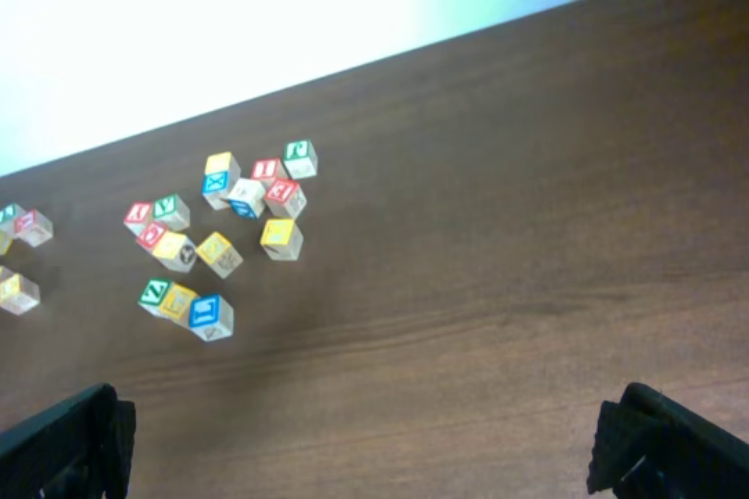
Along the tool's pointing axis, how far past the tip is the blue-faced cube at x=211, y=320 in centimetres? Around 27.6 centimetres
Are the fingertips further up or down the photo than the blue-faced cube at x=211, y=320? Down
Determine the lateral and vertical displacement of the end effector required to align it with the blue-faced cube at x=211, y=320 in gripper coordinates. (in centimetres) Left by 12.2 centimetres, down by 16.1 centimetres
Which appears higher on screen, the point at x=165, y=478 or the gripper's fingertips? The gripper's fingertips
